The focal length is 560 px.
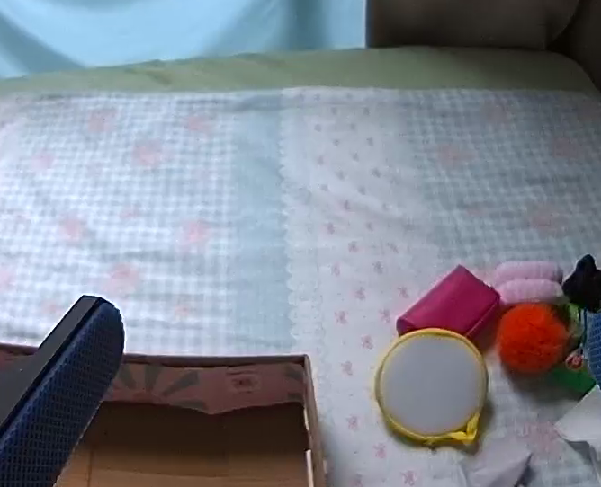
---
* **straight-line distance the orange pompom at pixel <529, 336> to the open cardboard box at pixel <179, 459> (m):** 0.36
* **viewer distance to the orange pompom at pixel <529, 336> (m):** 0.50
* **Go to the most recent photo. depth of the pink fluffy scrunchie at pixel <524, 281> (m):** 0.56
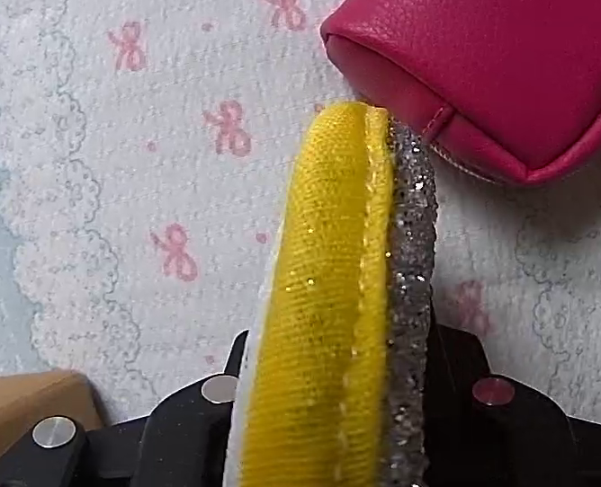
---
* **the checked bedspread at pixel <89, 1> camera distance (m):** 0.15
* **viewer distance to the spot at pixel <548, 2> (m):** 0.10
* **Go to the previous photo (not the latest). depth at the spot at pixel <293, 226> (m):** 0.68
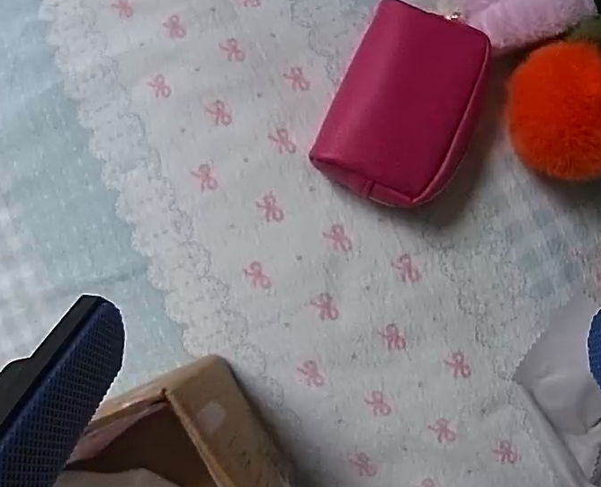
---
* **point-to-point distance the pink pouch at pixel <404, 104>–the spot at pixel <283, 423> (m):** 0.18
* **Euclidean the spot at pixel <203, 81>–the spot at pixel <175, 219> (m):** 0.08
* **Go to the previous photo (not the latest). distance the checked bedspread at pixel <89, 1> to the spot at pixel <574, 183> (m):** 0.15
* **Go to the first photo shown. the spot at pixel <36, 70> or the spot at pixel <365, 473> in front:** spot at pixel <365, 473>
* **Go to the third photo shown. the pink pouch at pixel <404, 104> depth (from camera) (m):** 0.26
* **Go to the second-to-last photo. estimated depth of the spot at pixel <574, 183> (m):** 0.13
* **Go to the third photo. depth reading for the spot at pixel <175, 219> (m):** 0.30
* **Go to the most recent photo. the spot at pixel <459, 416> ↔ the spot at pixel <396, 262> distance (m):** 0.09
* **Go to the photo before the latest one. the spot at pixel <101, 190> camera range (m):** 0.15
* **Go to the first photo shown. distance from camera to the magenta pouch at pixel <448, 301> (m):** 0.56
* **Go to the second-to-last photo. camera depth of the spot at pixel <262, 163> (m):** 0.14
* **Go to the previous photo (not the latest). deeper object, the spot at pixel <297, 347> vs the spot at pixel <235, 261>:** spot at pixel <235, 261>
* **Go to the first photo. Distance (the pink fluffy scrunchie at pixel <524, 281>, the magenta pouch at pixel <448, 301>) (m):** 0.09
